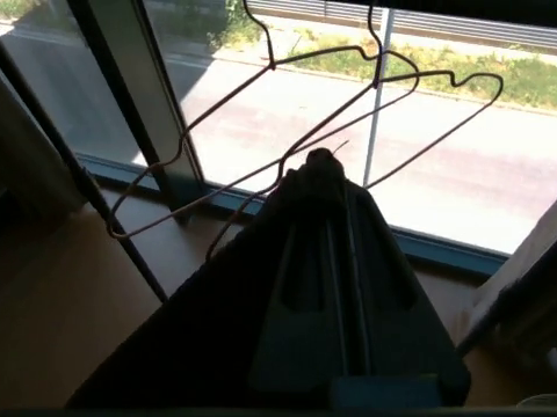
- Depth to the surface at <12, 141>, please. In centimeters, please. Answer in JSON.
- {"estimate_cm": 151.3}
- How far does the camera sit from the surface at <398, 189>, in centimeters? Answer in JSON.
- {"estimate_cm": 135.4}
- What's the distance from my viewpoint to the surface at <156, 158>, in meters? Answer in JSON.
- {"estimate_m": 1.439}
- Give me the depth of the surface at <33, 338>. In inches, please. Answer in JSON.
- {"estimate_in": 58.1}
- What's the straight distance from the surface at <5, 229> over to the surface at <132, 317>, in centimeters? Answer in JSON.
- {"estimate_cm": 82.7}
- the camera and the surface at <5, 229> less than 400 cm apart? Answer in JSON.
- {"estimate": true}
